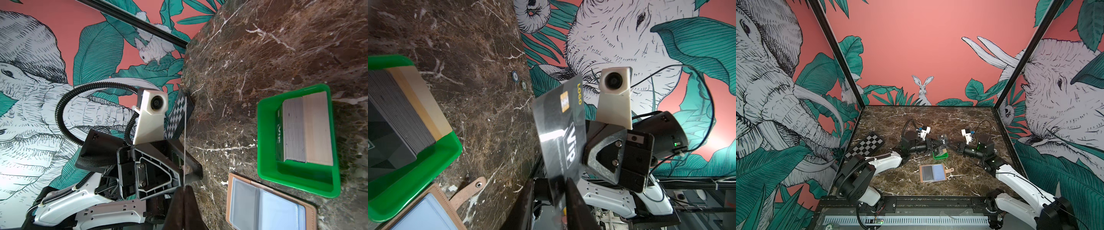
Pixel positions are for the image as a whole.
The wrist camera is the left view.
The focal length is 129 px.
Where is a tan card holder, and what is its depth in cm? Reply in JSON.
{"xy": [230, 199], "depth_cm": 30.4}
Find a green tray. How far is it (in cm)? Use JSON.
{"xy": [263, 139], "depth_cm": 23.0}
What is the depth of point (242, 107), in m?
0.33
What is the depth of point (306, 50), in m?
0.22
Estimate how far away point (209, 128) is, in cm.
43.9
